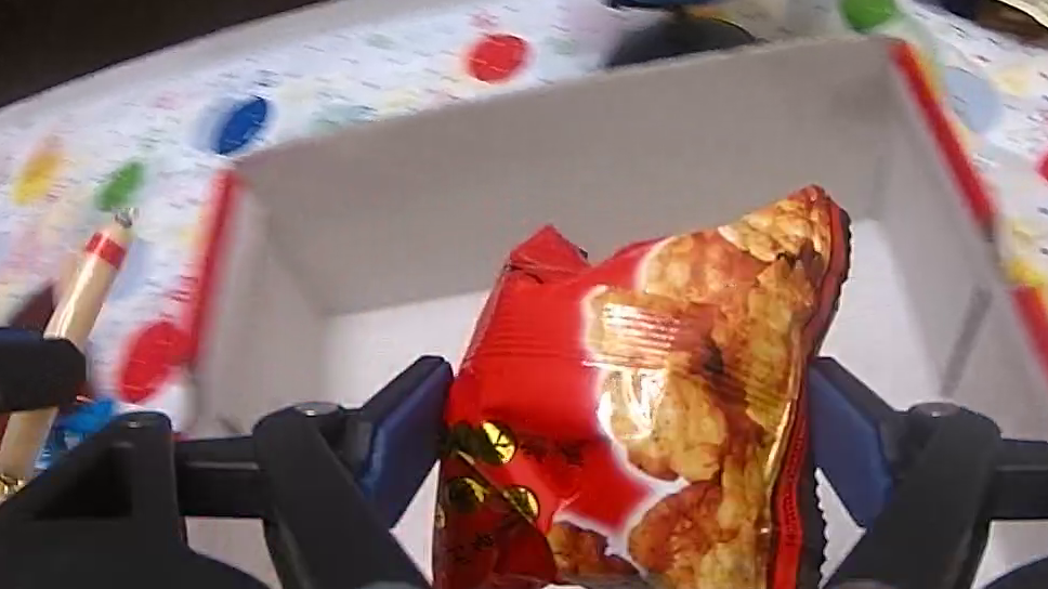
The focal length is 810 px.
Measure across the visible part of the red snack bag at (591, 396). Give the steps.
Real size: about 5.8 cm
Opposite edges: (448, 398), (804, 394)
Size in pixels = sqrt((804 - 448)^2 + (398 - 394)^2) = 356 px
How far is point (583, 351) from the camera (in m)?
0.123
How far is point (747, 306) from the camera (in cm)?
13.0
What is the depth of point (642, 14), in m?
0.511
